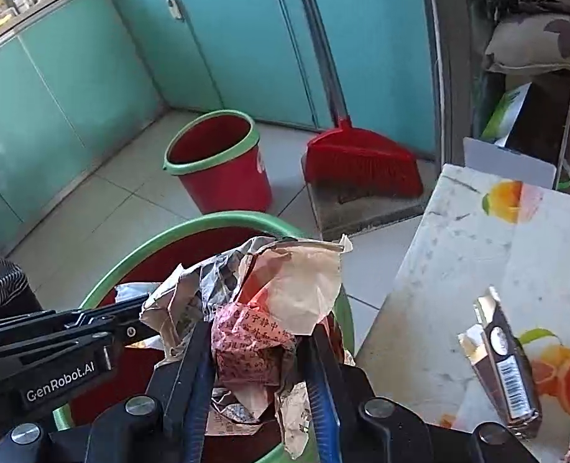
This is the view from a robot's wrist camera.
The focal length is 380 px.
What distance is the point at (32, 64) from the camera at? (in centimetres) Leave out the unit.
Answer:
111.0
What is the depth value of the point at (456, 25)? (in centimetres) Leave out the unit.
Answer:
47.7
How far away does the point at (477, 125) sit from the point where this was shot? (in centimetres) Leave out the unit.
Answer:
64.6
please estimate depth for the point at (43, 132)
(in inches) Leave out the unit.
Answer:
49.2
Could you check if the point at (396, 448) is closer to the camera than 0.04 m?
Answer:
Nope.
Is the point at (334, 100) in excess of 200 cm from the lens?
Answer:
Nope.
